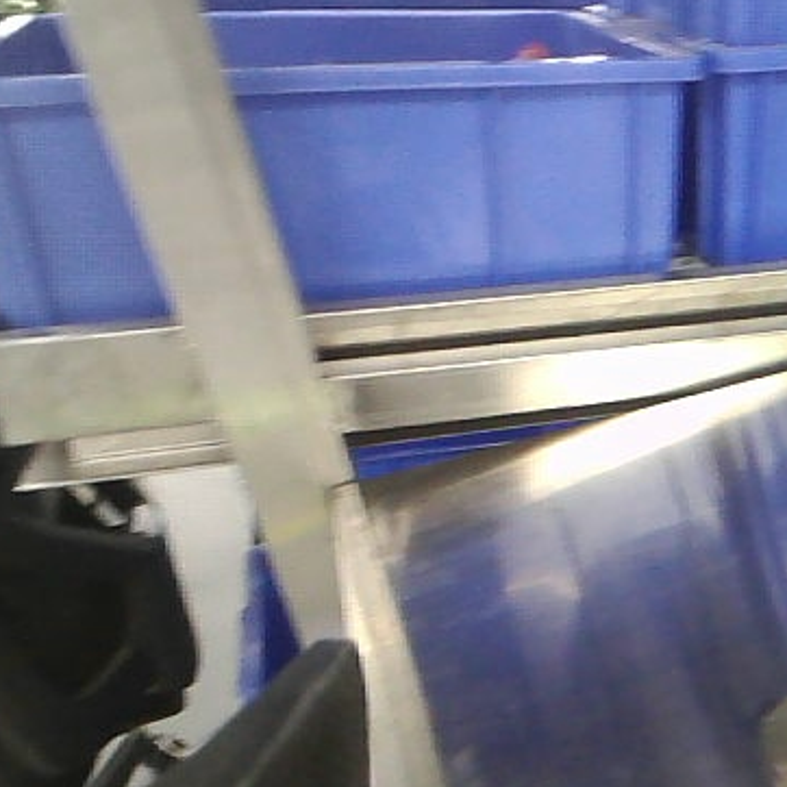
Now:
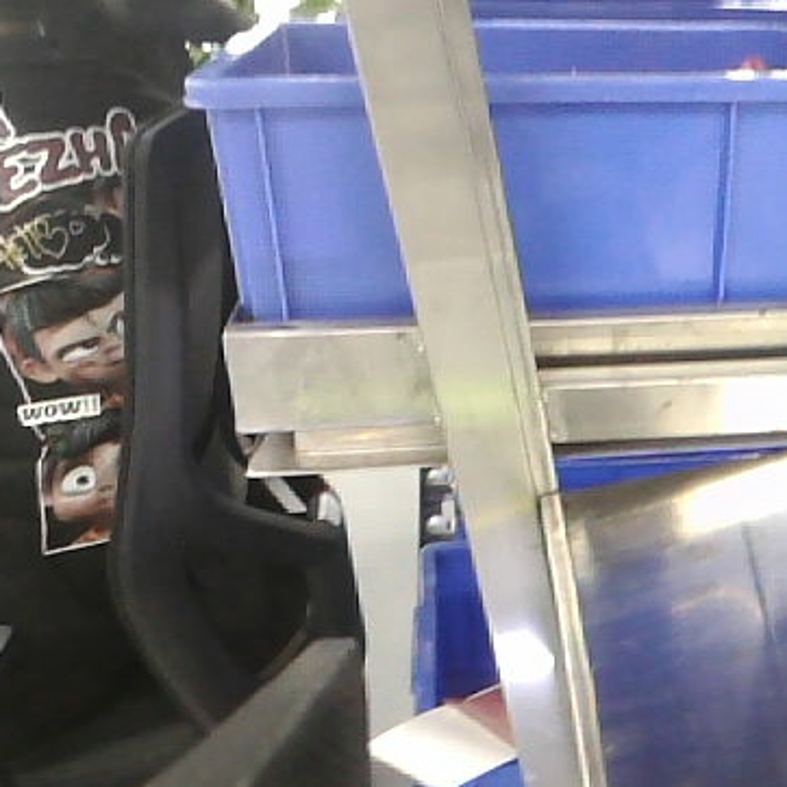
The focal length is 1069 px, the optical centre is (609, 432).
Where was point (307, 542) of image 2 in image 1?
[121, 556]
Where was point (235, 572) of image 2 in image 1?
[44, 593]
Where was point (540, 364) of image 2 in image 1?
[320, 355]
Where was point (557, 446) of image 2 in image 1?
[347, 436]
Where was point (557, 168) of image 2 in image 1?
[322, 159]
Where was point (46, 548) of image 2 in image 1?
out of view
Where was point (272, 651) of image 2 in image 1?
[92, 671]
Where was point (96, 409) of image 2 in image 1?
out of view
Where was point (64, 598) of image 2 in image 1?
out of view
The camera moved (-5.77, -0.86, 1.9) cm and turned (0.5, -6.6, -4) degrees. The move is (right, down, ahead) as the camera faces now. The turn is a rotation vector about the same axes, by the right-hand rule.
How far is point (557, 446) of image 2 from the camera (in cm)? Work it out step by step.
Same point in image 1: (347, 436)
Lens distortion: small
With the camera's turn undone = (347, 436) rotated by (-0.5, 6.6, 4) degrees = (474, 431)
Disparity in x = 474 - 557 = -83 px
Pixels from centre = 474 - 609 = -135 px
Depth = (focal length * move right - pixels from centre * move ahead) / disparity = (1069 * (-5.77) - (-135) * 1.9) / (-83) = (-6168.13 - (-256.5)) / (-83) = -5911.63 / (-83) = 71.2 cm
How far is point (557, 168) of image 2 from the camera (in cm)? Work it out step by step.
Same point in image 1: (322, 159)
Lens distortion: small
With the camera's turn undone = (322, 159) rotated by (-0.5, 6.6, 4) degrees = (470, 160)
Disparity in x = 470 - 557 = -87 px
Pixels from centre = 470 - 609 = -139 px
Depth = (focal length * move right - pixels from centre * move ahead) / disparity = (1069 * (-5.77) - (-139) * 1.9) / (-87) = (-6168.13 - (-264.1)) / (-87) = -5904.03 / (-87) = 67.9 cm
